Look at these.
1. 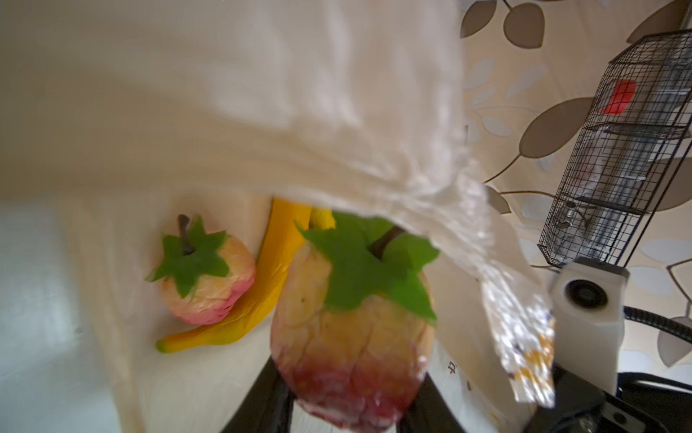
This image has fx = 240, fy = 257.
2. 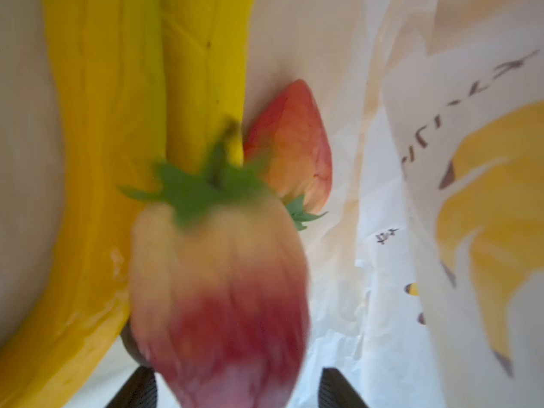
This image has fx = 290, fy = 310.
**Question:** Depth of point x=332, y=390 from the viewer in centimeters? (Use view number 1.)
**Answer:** ~6.2 centimeters

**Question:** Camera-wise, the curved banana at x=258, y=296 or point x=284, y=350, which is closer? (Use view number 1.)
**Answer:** point x=284, y=350

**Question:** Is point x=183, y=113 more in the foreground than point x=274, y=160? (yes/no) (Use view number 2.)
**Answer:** yes

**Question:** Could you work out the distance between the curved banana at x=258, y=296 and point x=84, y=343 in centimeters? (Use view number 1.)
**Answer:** ~9.8 centimeters

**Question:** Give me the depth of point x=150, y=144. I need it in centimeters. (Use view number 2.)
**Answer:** ~8.1 centimeters

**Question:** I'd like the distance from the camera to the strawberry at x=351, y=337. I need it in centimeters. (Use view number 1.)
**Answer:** ~6.6 centimeters

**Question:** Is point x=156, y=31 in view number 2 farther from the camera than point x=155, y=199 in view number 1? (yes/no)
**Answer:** no

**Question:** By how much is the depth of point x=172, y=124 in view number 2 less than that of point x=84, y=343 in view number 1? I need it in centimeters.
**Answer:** 3.2 centimeters

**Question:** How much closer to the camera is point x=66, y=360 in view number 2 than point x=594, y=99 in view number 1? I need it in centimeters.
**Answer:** 37.9 centimeters

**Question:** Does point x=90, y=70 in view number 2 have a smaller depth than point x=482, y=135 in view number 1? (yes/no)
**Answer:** yes

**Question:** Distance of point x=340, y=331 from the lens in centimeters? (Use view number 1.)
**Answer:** ~6.7 centimeters

